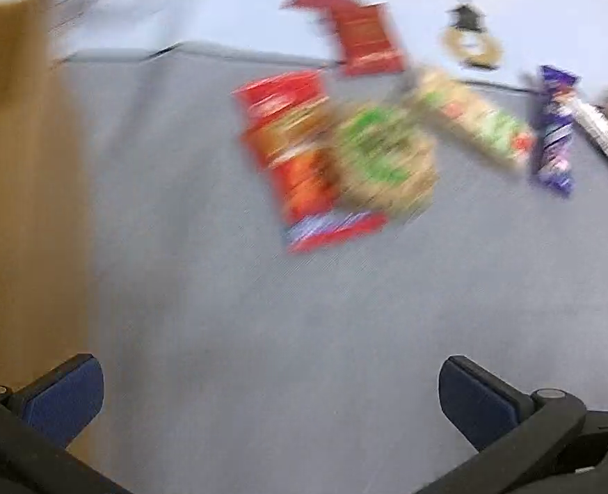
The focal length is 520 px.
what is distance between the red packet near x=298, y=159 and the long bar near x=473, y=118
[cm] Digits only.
14.2
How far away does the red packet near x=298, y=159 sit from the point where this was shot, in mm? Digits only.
353
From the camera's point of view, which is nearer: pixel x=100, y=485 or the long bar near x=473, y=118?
pixel x=100, y=485
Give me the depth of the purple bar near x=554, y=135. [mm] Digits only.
389
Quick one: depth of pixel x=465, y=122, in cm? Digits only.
37.4
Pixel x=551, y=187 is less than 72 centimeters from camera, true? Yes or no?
yes
